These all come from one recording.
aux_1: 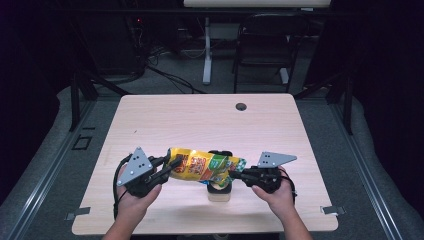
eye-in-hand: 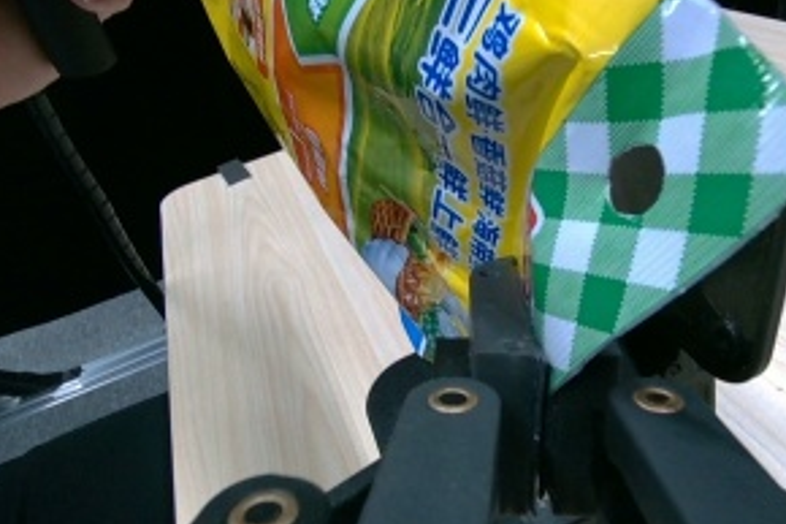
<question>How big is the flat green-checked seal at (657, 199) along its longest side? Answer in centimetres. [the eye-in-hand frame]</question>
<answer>4.0</answer>
